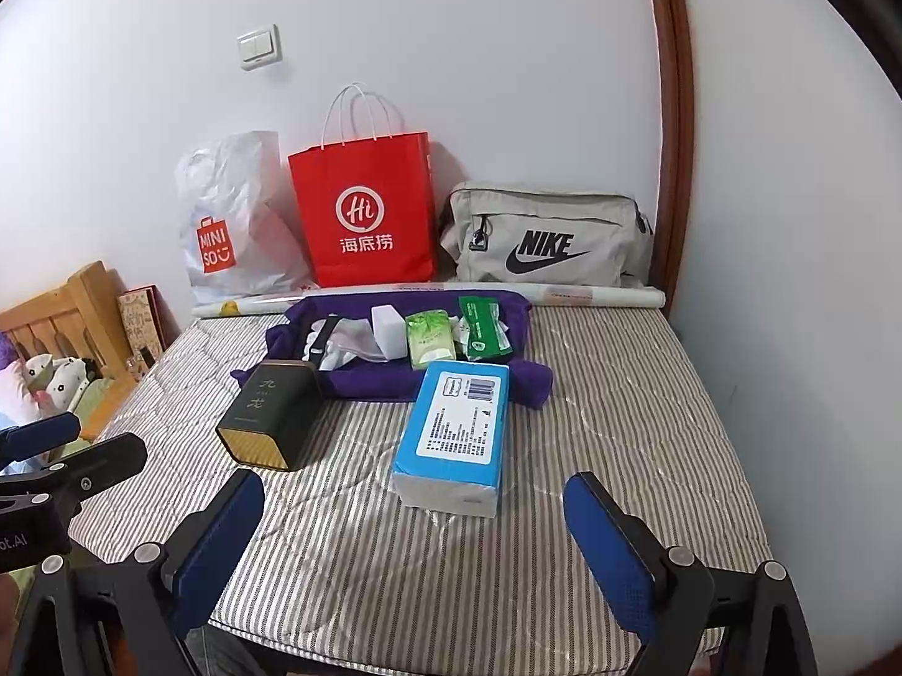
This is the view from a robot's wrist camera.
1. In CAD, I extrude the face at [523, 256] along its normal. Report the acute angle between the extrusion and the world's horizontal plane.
~19°
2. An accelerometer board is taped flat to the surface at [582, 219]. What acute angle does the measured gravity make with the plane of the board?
~39°
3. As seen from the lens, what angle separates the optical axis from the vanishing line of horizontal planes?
~34°
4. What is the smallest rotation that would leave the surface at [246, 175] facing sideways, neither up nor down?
~16°
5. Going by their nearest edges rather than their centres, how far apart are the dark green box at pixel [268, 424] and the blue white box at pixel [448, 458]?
~12.4 cm
